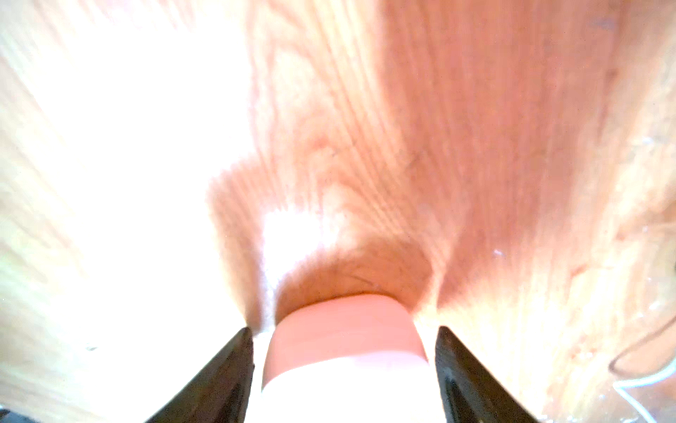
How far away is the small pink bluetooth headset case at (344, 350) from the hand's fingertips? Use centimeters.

2.5

